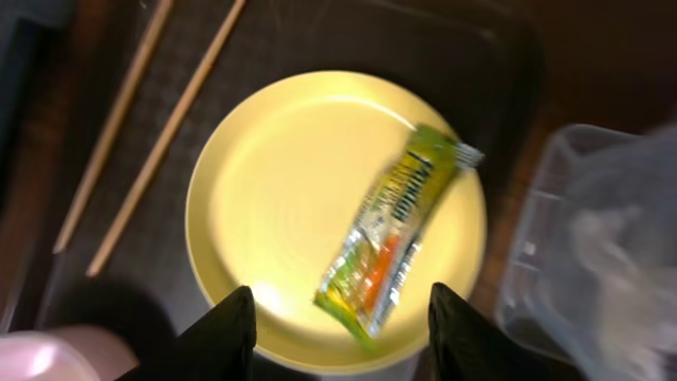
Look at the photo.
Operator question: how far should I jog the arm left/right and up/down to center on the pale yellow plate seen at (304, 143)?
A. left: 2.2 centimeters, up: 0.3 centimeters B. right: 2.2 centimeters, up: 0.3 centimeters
A
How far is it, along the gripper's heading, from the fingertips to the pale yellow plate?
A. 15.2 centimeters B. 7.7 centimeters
A
